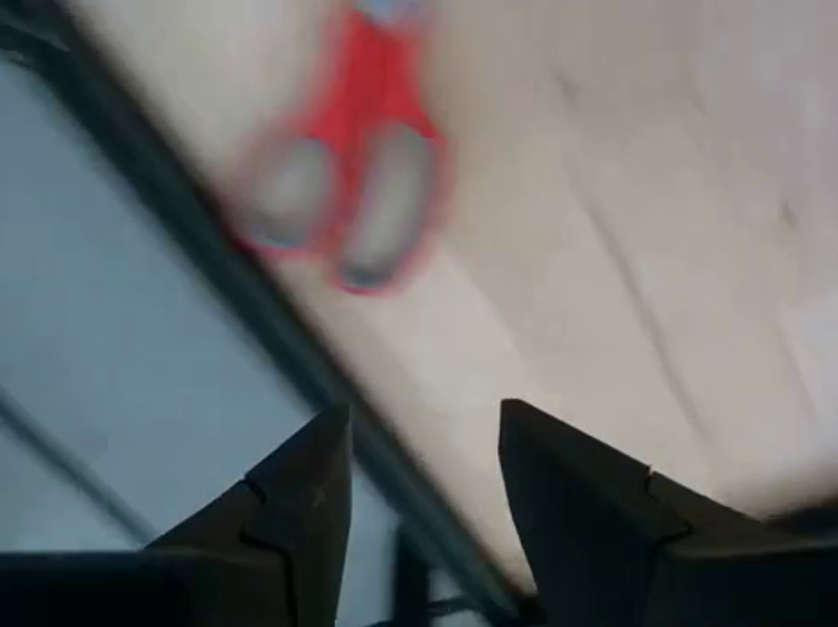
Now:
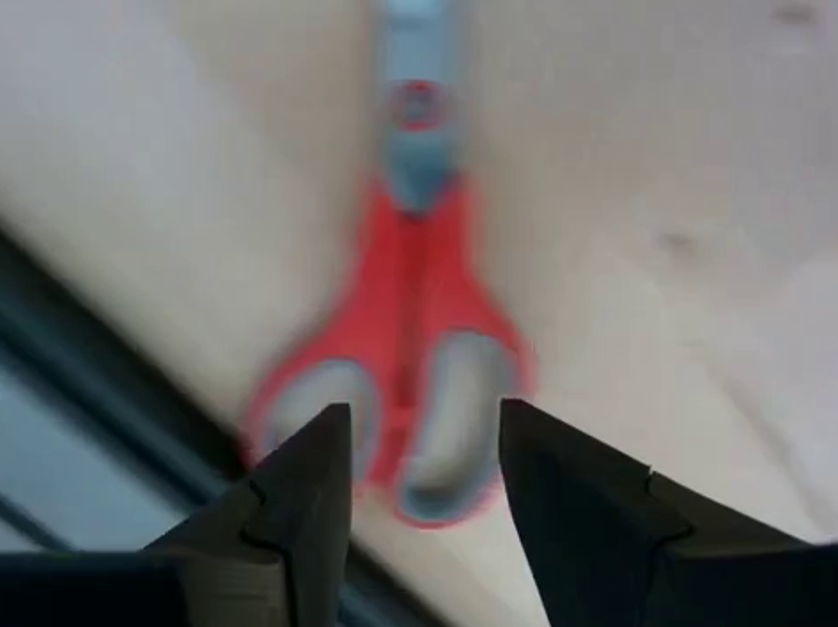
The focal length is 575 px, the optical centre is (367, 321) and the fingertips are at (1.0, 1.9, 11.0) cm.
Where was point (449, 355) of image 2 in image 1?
[393, 159]
